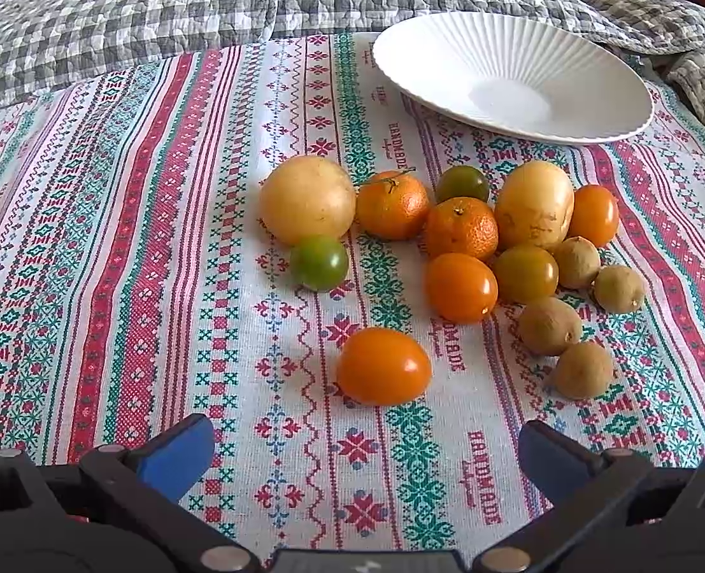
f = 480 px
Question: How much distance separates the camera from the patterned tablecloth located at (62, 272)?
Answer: About 24.6 centimetres.

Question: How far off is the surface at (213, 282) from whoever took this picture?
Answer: About 23.2 centimetres.

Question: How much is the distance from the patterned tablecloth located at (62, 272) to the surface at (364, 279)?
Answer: About 17.9 centimetres.

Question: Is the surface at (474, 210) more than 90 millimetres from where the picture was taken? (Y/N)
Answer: Y.

